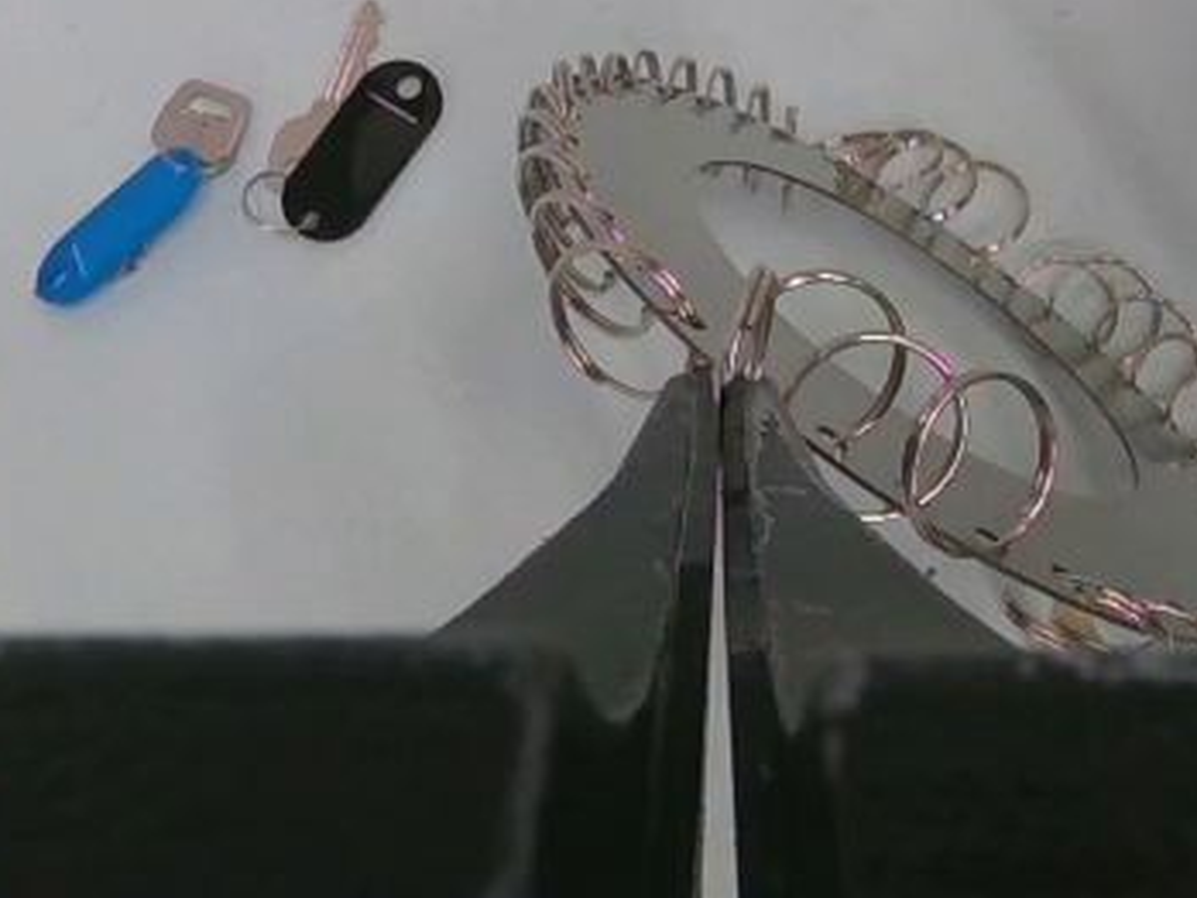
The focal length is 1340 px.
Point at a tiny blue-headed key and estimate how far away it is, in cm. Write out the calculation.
Location: (200, 125)
Edge pixels: (64, 302), (229, 92)
Apparent size = sqrt((229 - 64)^2 + (302 - 92)^2) = 267 px
True size ≈ 6.3 cm
Distance = focal length * true size / apparent size = 1340 * 6.3 / 267 = 31.6 cm
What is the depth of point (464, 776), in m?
0.03
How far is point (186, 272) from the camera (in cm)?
31.5
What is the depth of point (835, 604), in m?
0.09
